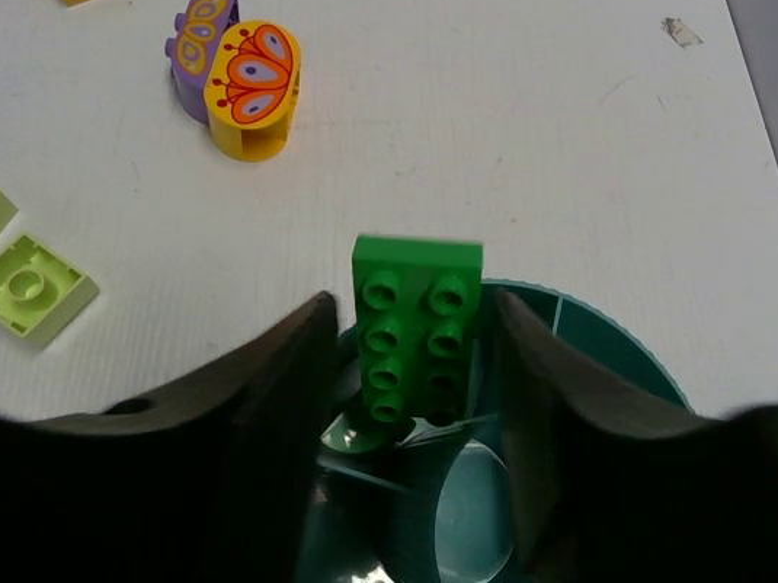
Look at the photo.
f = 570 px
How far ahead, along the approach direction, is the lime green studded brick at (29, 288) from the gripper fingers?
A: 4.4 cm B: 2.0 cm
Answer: A
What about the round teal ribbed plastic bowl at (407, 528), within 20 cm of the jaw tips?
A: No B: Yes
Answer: B
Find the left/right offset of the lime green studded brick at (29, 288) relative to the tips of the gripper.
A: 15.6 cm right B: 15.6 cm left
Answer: B
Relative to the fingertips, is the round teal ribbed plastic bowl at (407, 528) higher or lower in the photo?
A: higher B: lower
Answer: B
